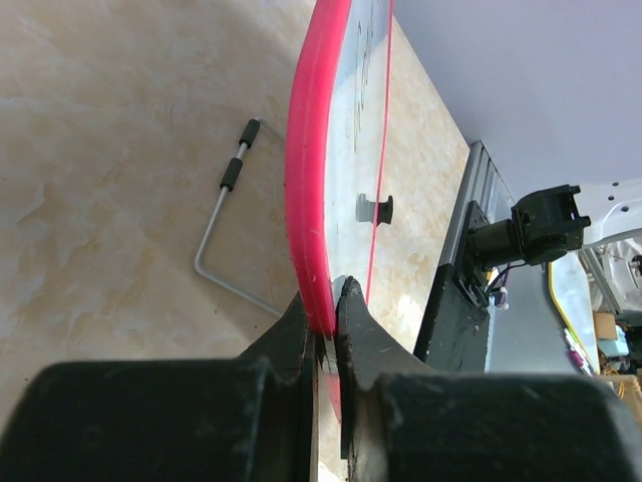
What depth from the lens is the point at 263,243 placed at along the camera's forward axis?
29.2cm

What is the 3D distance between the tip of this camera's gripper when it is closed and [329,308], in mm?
55

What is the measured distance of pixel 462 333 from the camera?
488 mm

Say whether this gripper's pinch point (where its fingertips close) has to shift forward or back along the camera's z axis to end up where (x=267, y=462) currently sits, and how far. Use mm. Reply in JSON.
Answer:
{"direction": "back", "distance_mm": 109}

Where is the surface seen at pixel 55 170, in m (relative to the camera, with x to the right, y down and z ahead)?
(-0.140, -0.037, 0.201)

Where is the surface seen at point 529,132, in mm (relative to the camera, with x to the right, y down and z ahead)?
(389, -210, 744)

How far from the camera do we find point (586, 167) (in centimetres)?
74.5

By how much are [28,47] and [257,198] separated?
0.519ft

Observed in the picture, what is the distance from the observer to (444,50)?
2.337 ft

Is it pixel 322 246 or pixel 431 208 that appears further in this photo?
pixel 431 208

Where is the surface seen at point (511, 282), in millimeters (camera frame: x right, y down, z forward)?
(325, 72, 685)

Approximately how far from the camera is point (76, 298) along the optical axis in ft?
0.630

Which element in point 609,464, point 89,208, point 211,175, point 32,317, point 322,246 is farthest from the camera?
point 211,175

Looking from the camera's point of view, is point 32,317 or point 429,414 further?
point 32,317

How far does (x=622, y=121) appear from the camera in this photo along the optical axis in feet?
2.215

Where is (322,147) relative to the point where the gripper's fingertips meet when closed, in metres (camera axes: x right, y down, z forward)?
(-0.002, -0.037, -0.073)

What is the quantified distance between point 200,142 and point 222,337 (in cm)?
13.6

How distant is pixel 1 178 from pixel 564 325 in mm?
958

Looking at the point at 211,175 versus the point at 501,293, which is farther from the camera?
the point at 501,293

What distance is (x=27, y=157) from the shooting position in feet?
0.635

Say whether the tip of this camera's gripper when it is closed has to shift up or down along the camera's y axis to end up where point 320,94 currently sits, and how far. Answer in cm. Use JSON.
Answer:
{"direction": "up", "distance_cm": 4.8}

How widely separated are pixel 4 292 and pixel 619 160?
2.921 feet

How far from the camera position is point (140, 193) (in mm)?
232

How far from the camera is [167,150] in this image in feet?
0.835

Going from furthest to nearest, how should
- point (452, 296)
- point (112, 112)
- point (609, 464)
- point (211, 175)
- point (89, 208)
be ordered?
point (452, 296) → point (211, 175) → point (112, 112) → point (89, 208) → point (609, 464)

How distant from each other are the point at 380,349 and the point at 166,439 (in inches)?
2.30

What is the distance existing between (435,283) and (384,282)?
12.8 cm
